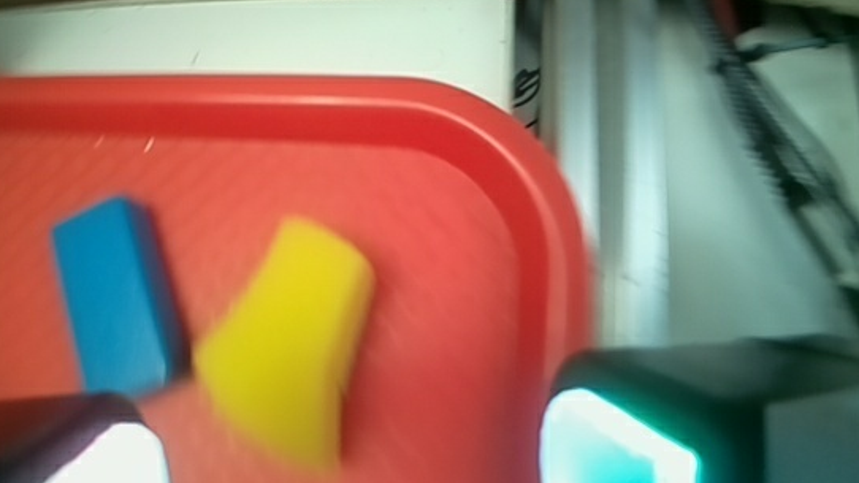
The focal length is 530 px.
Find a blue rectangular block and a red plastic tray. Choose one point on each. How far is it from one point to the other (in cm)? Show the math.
Blue rectangular block: at (119, 298), depth: about 15.9 cm
Red plastic tray: at (454, 203), depth: about 16.2 cm
Offset in the image plane: about 10.7 cm
Depth offset = 16.2 - 15.9 = 0.3 cm
Distance = sqrt(offset in the image plane^2 + depth offset^2) = sqrt(10.7^2 + 0.3^2) = 10.7 cm
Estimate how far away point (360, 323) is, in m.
0.154
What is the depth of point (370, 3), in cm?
19.2
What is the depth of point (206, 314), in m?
0.165
